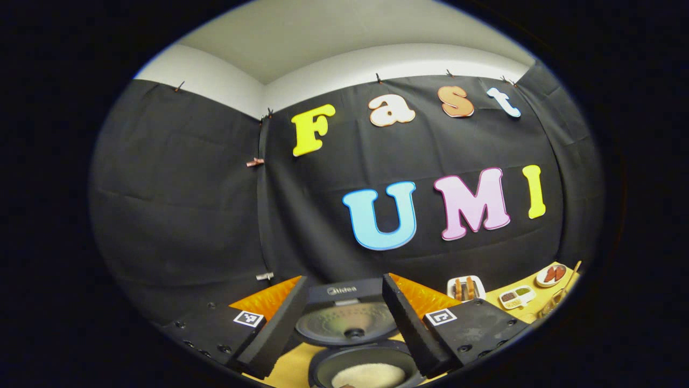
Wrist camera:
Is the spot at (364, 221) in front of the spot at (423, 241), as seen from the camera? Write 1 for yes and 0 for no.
0

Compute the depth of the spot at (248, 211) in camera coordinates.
80.4 cm

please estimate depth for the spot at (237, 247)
67.1 cm

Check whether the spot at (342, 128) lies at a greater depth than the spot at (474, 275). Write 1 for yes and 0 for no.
1

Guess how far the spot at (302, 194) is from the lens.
85.2 cm

